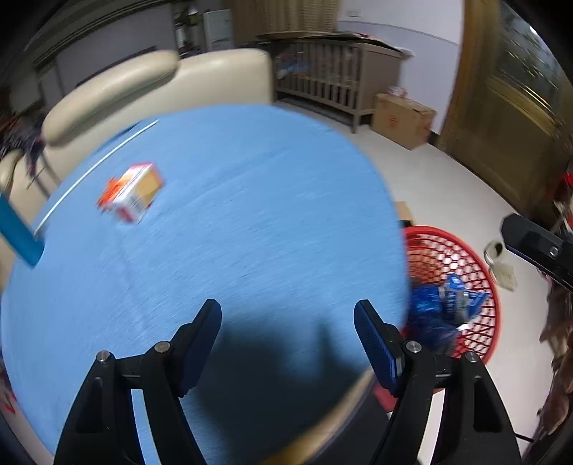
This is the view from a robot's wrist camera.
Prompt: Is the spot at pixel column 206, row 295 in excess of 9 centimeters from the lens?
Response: yes

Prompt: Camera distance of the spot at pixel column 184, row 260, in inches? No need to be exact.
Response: About 9 inches.

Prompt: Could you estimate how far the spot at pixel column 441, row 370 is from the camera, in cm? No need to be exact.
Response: The depth is 6 centimeters.

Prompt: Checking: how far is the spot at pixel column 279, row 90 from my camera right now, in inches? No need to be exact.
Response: Around 82 inches.

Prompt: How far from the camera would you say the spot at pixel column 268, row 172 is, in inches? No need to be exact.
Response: Roughly 12 inches.

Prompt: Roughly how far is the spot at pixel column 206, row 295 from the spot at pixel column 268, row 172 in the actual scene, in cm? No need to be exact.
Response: It's about 20 centimeters.

